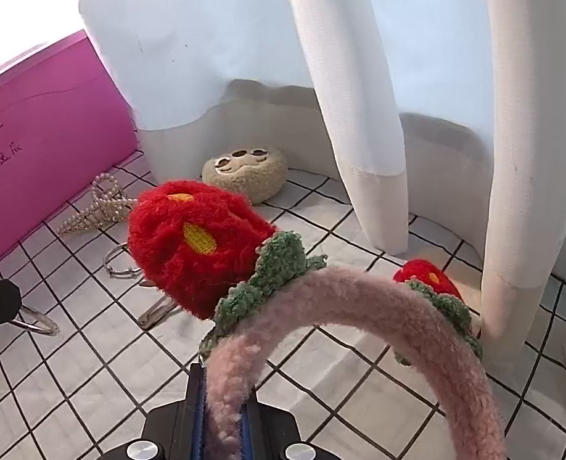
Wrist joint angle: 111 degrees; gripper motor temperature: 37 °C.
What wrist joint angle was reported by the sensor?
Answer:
The reported wrist joint angle was 111 degrees.
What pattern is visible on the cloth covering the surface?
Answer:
Black grid lines on white
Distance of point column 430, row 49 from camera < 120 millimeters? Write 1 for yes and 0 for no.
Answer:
0
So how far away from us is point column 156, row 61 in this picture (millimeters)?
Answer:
313 millimeters
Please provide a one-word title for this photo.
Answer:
Headband
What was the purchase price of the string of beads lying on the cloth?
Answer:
The price of the beads cannot be determined from the photo.
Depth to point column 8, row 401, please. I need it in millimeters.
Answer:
210 millimeters
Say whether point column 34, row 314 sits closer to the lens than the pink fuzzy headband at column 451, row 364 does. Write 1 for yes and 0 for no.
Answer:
0
